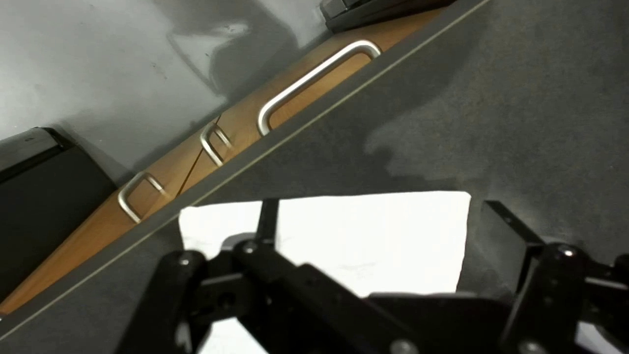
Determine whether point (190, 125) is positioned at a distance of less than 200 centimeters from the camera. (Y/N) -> Y.
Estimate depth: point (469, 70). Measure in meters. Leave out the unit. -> 0.17
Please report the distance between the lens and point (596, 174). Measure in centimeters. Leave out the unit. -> 20
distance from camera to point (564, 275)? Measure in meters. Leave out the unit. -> 0.10
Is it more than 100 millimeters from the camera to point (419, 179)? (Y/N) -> Y.
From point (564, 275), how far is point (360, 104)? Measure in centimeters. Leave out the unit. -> 10
